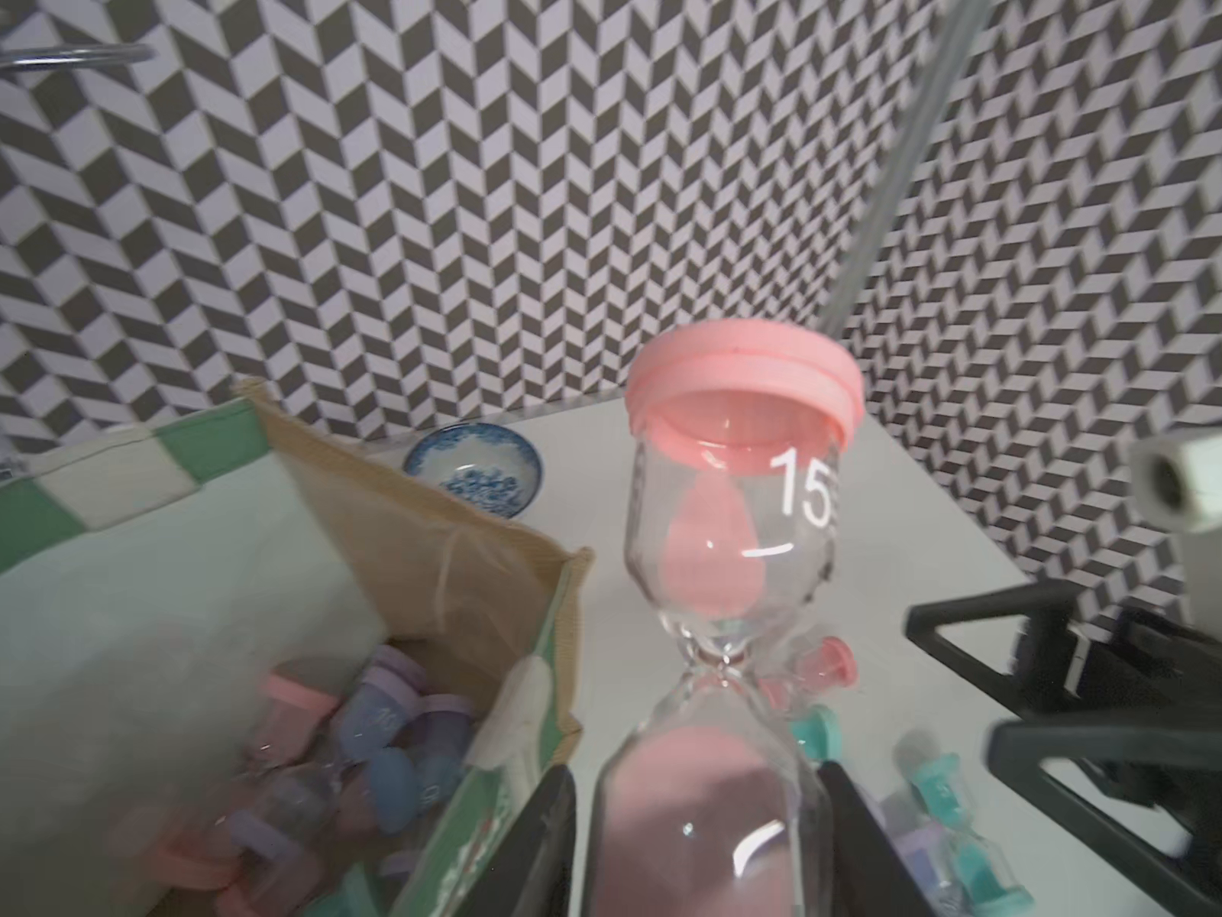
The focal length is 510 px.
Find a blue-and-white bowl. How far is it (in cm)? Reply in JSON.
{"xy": [476, 460], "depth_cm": 53.3}
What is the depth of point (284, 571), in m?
0.303
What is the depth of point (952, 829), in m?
0.407
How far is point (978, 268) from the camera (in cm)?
62.0
